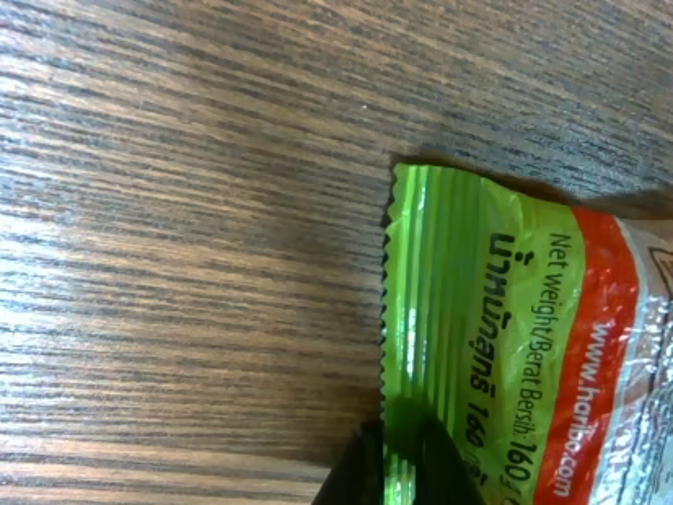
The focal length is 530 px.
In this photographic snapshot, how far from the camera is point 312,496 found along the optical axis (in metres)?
0.099

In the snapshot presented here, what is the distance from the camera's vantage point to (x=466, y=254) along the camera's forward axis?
0.265ft

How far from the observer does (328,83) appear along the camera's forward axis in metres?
0.070

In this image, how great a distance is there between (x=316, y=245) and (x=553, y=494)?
0.062 meters

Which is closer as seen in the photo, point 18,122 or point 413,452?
point 18,122

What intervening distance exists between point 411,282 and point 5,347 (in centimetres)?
5.7

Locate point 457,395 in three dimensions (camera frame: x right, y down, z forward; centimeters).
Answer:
(2.1, 2.4, 8.9)

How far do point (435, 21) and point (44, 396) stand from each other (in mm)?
76

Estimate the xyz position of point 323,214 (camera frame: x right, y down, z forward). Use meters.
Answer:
(-0.002, -0.005, 0.077)

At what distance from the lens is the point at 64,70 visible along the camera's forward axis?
0.065 metres

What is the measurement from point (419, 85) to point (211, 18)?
27mm

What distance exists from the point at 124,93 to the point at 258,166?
0.058 feet

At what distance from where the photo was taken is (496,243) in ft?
0.258

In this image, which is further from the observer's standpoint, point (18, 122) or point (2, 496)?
point (2, 496)

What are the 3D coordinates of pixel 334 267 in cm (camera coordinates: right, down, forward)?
(0.0, 0.2, 8.1)

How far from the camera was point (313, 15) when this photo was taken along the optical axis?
6.7cm

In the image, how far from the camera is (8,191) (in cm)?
6.9

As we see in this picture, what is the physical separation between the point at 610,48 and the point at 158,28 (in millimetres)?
62

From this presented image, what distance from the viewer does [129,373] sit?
0.270 ft

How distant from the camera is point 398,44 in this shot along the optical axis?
0.070 m
